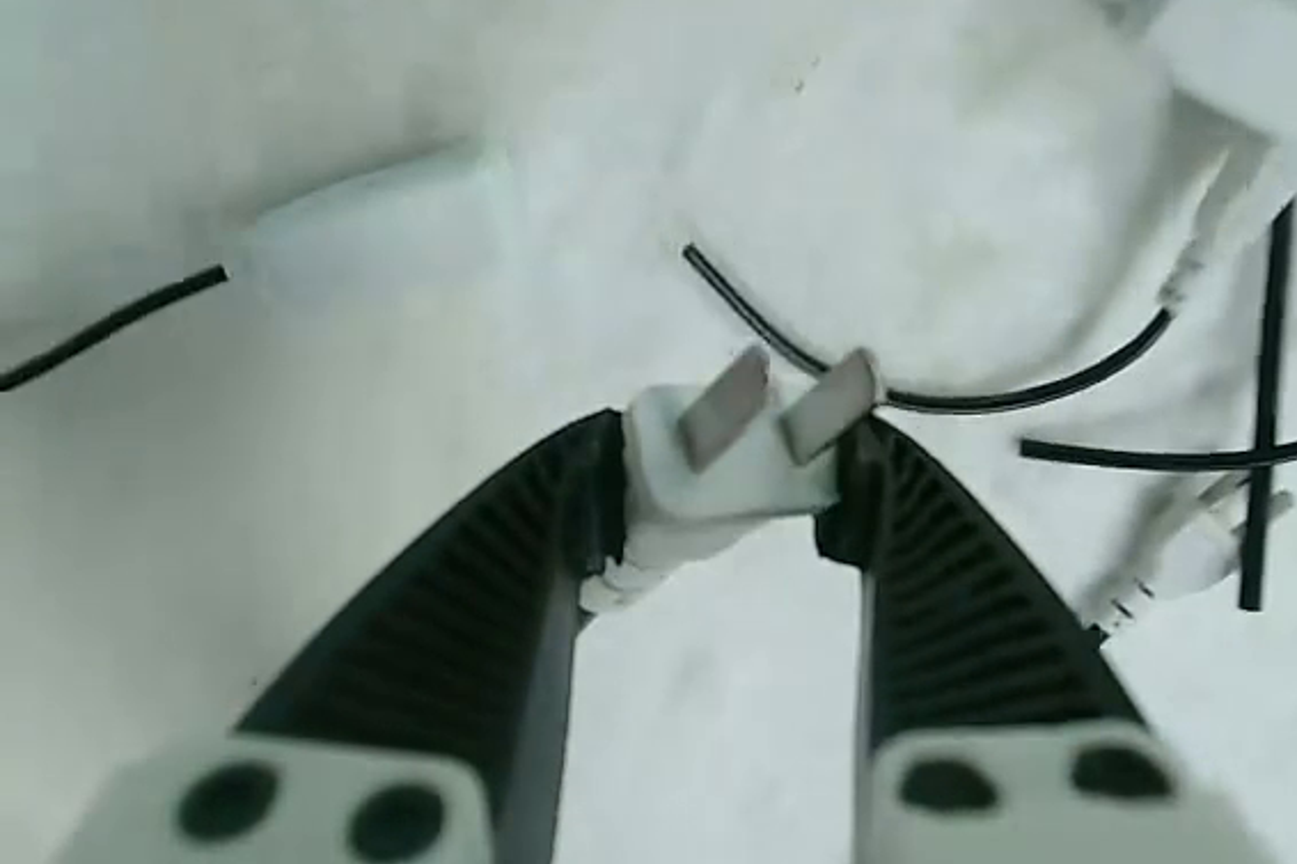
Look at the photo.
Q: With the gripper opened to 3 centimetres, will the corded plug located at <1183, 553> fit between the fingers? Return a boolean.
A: True
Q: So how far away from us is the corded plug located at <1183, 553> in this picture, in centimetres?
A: 24.3 centimetres
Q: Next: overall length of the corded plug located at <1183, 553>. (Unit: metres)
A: 0.039 metres
